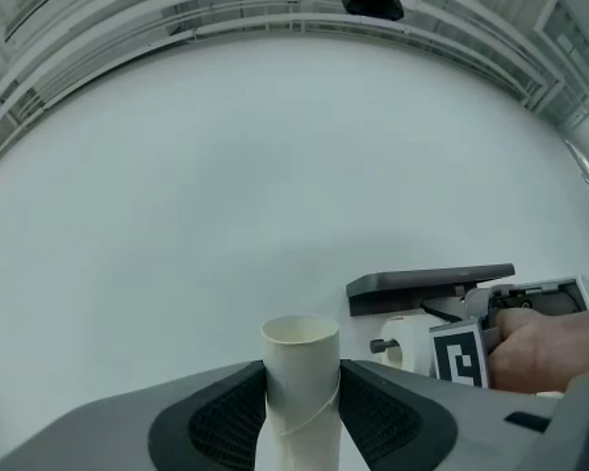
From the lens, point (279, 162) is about 41.2 cm away.
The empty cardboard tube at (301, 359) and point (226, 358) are 24.1 cm apart.
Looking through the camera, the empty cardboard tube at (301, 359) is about 7.3 cm away.
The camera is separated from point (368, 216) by 36.0 cm.
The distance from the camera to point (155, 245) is 32.7 cm.
